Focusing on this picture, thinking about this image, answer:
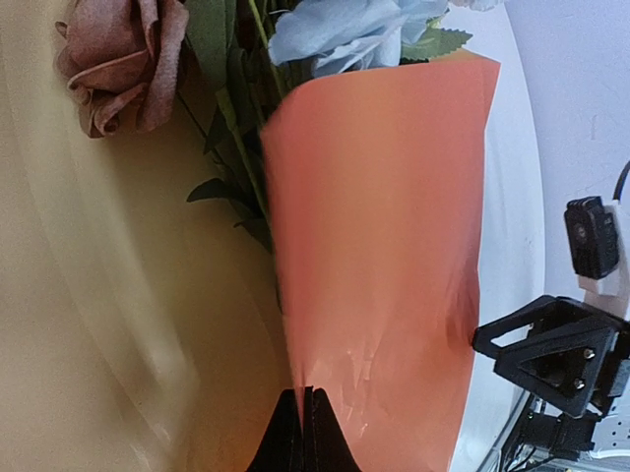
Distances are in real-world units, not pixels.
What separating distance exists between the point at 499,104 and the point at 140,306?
400 mm

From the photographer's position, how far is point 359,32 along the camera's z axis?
82mm

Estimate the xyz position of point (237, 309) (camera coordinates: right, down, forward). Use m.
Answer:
(-0.026, 0.030, 0.121)

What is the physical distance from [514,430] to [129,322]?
1.936 ft

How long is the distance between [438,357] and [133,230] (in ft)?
0.665

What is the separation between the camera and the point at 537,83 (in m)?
0.469

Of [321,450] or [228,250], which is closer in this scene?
[321,450]

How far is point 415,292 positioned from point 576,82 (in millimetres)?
557

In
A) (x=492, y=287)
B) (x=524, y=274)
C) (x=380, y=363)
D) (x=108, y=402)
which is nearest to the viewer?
(x=108, y=402)

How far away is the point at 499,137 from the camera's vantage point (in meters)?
0.319

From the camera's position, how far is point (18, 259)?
7.2 cm

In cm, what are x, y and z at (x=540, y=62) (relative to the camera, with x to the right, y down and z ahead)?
(42.6, -30.4, 45.4)

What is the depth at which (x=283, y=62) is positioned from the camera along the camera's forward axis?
3.27 inches

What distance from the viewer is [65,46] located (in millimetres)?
77

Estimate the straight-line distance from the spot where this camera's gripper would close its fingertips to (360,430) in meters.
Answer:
0.098

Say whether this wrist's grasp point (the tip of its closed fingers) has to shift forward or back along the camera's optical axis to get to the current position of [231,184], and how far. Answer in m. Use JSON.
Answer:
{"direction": "forward", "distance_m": 0.021}

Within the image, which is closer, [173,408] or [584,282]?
[173,408]

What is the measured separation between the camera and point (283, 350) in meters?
0.135

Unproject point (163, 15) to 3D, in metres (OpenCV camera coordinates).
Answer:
(-0.033, -0.049, 0.062)

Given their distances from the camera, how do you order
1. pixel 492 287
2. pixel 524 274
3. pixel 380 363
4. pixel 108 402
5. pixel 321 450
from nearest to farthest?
1. pixel 321 450
2. pixel 108 402
3. pixel 380 363
4. pixel 492 287
5. pixel 524 274

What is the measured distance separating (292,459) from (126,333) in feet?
0.216

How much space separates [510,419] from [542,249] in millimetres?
296

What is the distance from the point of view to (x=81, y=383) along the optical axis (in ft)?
0.271

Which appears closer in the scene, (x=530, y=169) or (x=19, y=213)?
(x=19, y=213)

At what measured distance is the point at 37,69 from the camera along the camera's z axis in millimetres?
72

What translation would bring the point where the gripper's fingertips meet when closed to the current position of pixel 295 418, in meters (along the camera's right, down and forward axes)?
(-0.003, -0.005, -0.019)

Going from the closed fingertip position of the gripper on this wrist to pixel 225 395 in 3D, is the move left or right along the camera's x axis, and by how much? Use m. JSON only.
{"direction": "left", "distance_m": 0.032}
